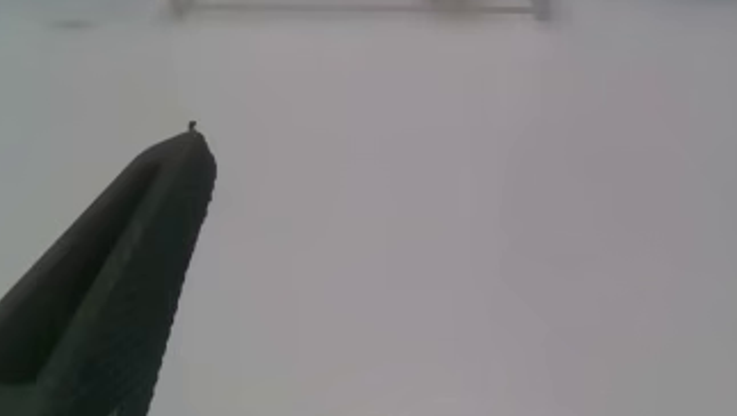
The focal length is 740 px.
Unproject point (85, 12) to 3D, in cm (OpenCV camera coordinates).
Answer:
(-18.0, -12.6, 49.0)

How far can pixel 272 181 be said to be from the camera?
1.192 feet

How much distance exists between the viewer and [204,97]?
0.415m

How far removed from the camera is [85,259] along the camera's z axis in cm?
9.9

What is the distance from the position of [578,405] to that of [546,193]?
11.3 centimetres

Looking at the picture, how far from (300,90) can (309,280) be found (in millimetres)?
137

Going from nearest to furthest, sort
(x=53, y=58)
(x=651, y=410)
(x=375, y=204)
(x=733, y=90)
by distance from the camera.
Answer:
(x=651, y=410)
(x=375, y=204)
(x=733, y=90)
(x=53, y=58)

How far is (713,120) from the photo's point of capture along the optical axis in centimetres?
38.0

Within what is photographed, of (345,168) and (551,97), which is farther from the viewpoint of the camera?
(551,97)

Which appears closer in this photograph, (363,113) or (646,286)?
(646,286)

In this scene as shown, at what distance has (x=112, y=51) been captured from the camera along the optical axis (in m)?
0.455

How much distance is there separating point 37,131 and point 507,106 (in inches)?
9.79

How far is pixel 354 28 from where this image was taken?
45.9cm

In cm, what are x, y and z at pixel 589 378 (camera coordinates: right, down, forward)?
(8.4, 6.4, 27.6)

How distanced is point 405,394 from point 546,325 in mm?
64

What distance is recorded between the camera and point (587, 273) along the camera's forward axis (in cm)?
31.2

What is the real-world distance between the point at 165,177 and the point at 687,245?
0.881 ft

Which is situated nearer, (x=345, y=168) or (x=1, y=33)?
(x=345, y=168)

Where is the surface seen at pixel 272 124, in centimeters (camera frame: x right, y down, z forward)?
(-4.9, -4.4, 39.6)

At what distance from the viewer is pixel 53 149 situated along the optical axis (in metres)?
0.391

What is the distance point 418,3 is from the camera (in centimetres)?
47.3

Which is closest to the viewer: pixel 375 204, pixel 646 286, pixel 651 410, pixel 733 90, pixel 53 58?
pixel 651 410

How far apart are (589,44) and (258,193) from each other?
0.722ft
